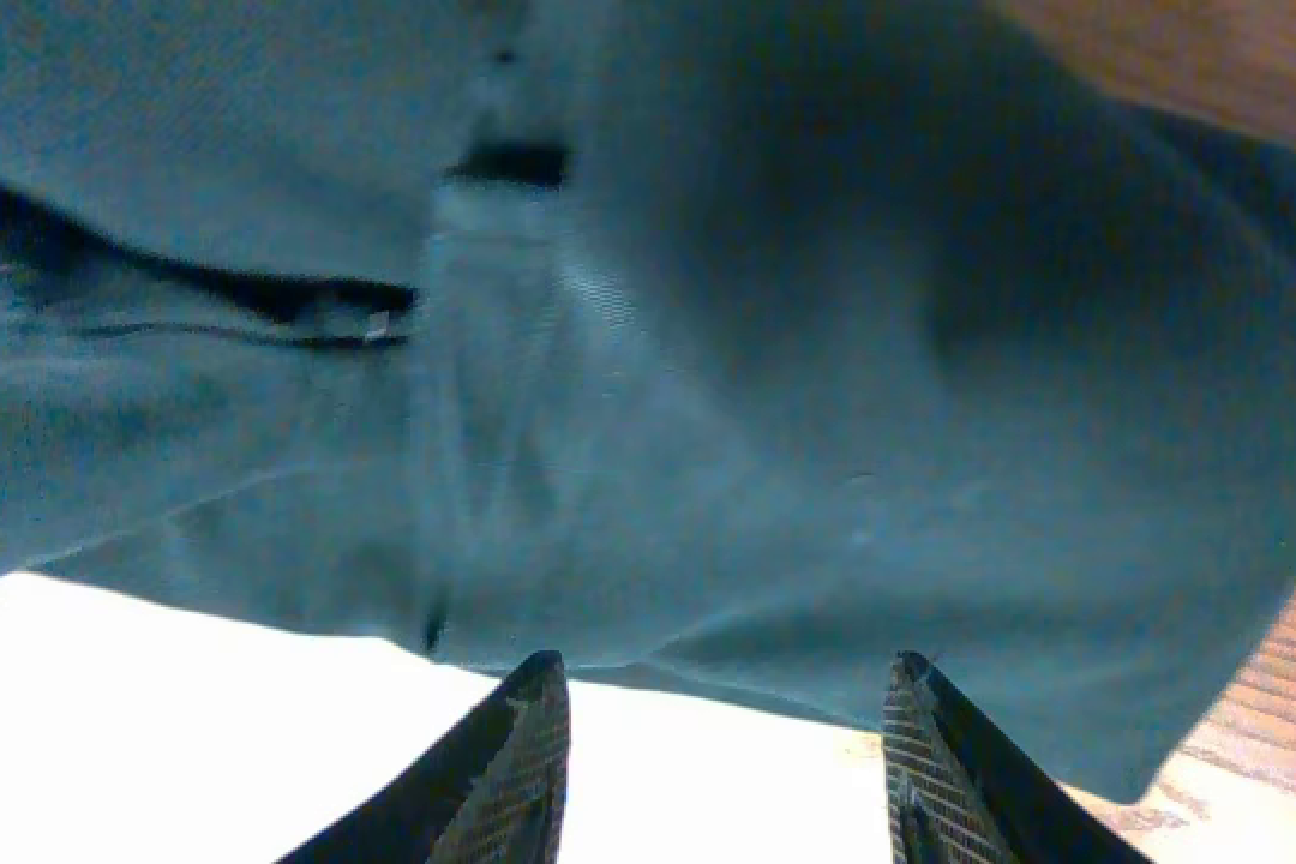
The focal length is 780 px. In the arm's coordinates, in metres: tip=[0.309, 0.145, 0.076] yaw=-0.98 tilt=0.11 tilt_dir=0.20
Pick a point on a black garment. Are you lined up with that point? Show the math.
Black garment: pixel (906, 351)
Spot straight below the gripper: (717, 497)
Gap right in the image ~ 0.035 m
Gap up in the image ~ 0.031 m
Image right, in the arm's axes = (cos(yaw), sin(yaw)) = (cos(-0.98), sin(-0.98)) = (0.557, -0.830)
Image up, in the arm's axes = (-sin(yaw), cos(yaw)) = (0.830, 0.557)
Move = gap right * image right + gap up * image up = 0.035 * (0.557, -0.830) + 0.031 * (0.830, 0.557) = (0.045, -0.012) m
New position = tip + move = (0.309, 0.145) + (0.045, -0.012) = (0.354, 0.133) m
Length of the move = sqrt(0.045**2 + (-0.012)**2) = 0.047 m
Lined up (within 0.02 m)? 0.047 >= 0.02, so no
